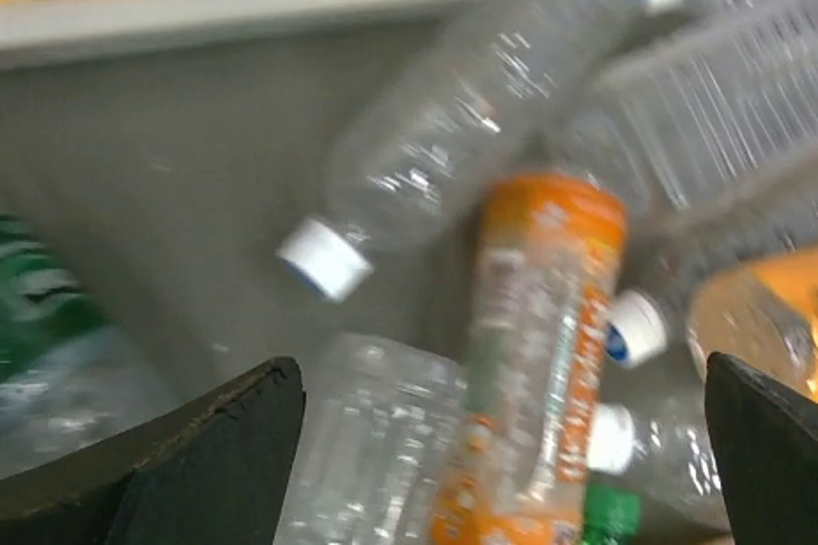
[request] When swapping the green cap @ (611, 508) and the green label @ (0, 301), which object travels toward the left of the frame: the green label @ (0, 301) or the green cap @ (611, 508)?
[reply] The green cap
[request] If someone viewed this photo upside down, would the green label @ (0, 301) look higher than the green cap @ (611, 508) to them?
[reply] No
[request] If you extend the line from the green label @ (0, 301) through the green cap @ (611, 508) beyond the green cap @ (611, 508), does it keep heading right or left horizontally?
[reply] Right
